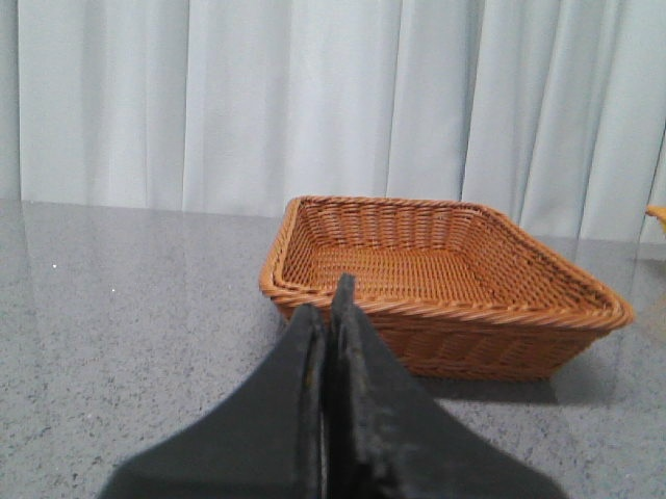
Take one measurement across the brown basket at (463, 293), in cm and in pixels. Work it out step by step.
Physical size ~ 23.8 cm
Opposite edges: (260, 279), (622, 298)
Size in pixels = sqrt((622 - 260)**2 + (298 - 279)**2) = 362 px
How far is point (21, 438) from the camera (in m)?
0.270
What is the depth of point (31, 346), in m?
0.364
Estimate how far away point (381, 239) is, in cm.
62.1
